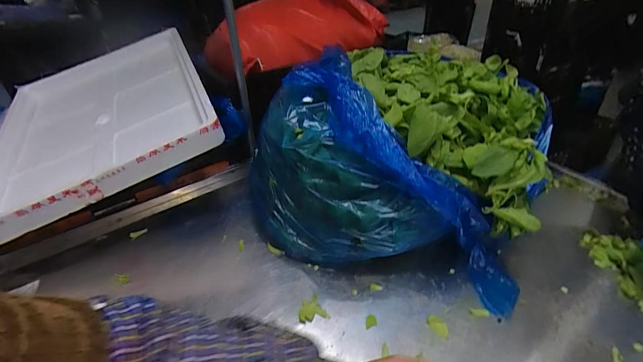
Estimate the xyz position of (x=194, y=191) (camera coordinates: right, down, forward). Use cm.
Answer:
(-29.8, 2.4, 81.0)

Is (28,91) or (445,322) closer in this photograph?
(445,322)

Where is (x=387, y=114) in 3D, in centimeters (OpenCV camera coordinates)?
(10.1, -10.2, 53.3)

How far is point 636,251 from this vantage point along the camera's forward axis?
0.575 metres

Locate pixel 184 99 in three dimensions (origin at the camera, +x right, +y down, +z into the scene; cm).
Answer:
(-31.8, -19.0, 80.1)

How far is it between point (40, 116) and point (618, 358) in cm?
131.1

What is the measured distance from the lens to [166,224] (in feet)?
2.443

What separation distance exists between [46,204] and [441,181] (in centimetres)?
62.9

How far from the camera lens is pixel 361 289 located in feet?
1.878

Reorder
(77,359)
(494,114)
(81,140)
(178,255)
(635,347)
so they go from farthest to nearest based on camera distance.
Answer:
(81,140) > (178,255) > (494,114) > (635,347) > (77,359)

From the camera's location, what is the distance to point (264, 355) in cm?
32.8

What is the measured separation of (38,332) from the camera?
9.90 inches

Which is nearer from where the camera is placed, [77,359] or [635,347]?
[77,359]

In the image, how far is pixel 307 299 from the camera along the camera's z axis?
1.824ft

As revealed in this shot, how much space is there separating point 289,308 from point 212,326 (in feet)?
0.689

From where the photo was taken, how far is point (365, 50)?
2.335ft

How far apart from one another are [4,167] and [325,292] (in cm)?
87.2

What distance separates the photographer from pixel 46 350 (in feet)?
0.823

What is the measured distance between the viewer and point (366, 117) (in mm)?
494

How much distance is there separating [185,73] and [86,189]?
388 mm

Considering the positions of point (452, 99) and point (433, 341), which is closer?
point (433, 341)

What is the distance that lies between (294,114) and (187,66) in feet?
1.461

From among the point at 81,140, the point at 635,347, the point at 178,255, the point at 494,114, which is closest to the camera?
the point at 635,347
